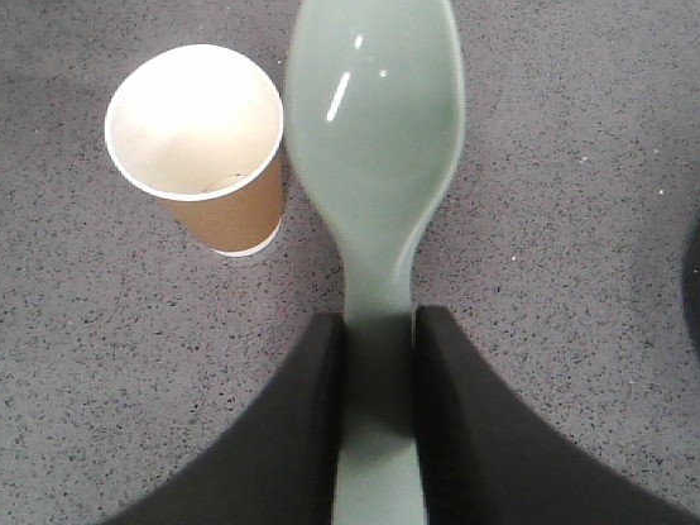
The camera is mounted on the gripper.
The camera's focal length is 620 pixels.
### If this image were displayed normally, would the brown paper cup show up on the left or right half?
left

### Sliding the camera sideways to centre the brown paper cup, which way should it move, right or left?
left

